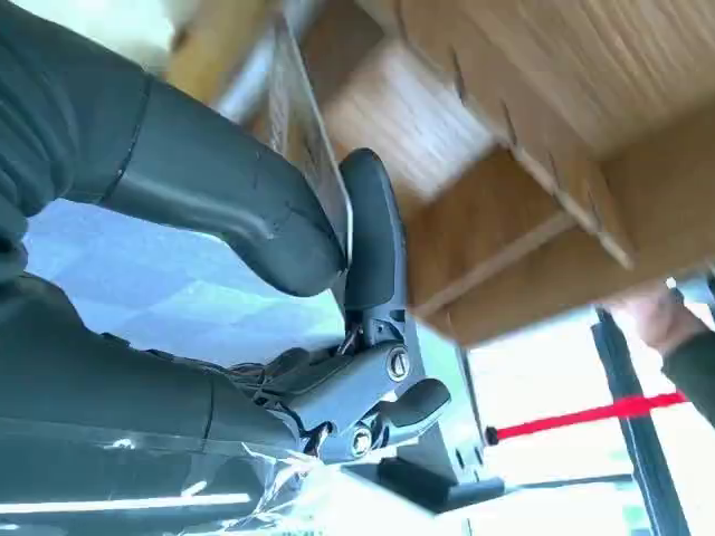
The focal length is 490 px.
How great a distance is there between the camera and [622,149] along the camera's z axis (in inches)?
8.79

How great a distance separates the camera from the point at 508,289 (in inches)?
9.53

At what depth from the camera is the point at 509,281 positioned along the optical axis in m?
0.243

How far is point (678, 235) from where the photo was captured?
20.1 centimetres

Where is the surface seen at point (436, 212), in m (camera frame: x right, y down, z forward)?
(0.040, -0.028, 0.243)

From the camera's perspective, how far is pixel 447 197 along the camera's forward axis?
241 millimetres

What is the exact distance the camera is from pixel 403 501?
3.729 feet

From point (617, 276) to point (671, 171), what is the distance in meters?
0.052

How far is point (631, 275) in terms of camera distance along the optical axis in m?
0.207

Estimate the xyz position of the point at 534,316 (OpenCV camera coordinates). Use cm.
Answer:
(8.5, 2.3, 23.0)

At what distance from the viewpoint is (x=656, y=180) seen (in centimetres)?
21.3

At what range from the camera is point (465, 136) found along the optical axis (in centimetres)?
22.0

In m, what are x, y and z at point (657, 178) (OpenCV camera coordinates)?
(0.134, -0.040, 0.213)
